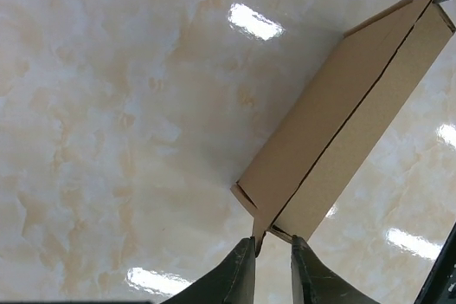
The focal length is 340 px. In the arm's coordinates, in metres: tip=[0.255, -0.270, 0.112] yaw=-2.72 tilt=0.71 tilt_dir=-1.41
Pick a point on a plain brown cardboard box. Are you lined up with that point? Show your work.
Plain brown cardboard box: pixel (305, 166)
Spot straight below the gripper: (267, 239)
Offset right in the image ≈ 0.018 m
Offset up in the image ≈ 0.033 m
Image right, in the arm's axes = (cos(yaw), sin(yaw)) = (cos(-2.72), sin(-2.72)) = (-0.912, -0.409)
Image up, in the arm's axes = (-sin(yaw), cos(yaw)) = (0.409, -0.912)
Move = offset right × image right + offset up × image up = 0.018 × (-0.912, -0.409) + 0.033 × (0.409, -0.912) = (-0.003, -0.037) m
New position = tip + move = (0.255, -0.270) + (-0.003, -0.037) = (0.252, -0.307) m
Length of the move = √((-0.003)² + (-0.037)²) = 0.037 m
Lined up (within 0.02 m)? 0.037 ≥ 0.02, so no
